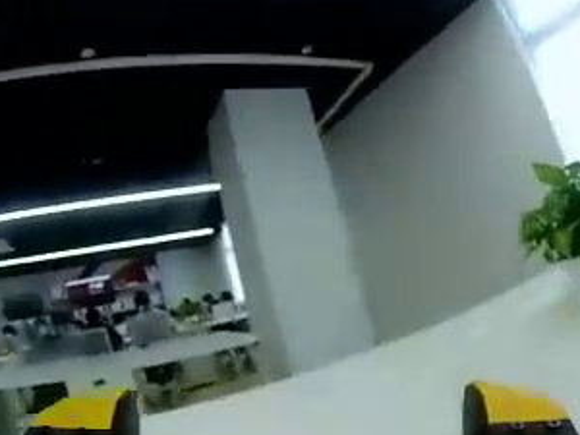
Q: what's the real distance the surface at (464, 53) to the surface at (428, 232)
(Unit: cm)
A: About 124.6 centimetres, straight-line.
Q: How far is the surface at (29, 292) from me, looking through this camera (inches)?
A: About 152.0 inches.
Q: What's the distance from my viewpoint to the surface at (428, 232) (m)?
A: I'd estimate 2.759 metres.
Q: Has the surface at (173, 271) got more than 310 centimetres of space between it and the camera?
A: yes
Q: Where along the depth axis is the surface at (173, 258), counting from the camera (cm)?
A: Maybe 457.4 centimetres.
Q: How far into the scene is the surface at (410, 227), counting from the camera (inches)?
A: I'd estimate 114.2 inches.
